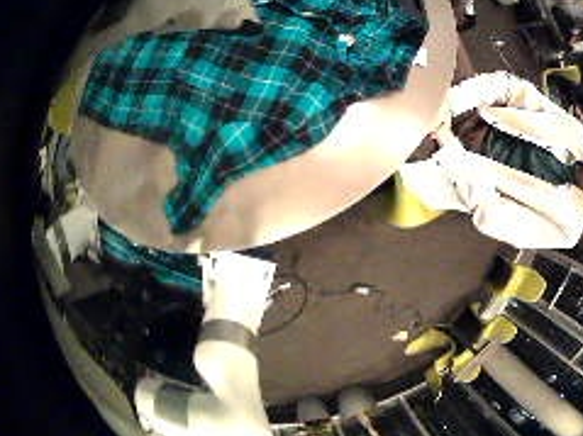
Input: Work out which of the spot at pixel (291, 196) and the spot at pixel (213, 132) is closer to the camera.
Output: spot at pixel (213, 132)
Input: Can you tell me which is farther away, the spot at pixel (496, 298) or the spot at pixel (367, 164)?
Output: spot at pixel (496, 298)
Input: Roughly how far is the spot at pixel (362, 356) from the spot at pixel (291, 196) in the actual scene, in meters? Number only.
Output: 2.179
